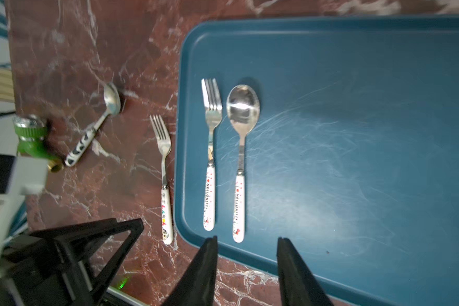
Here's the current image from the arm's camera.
In this image, the fork @ x=162, y=135 sits on the gripper's left.
Distance from the claw tips to the spoon @ x=242, y=104 is estimated at 13 centimeters.
The side-to-side move that centers the gripper on the blue tray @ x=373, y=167 is 13 centimeters right.
Measured along the approach axis, the fingertips are short of the fork @ x=162, y=135 by 17 centimeters.
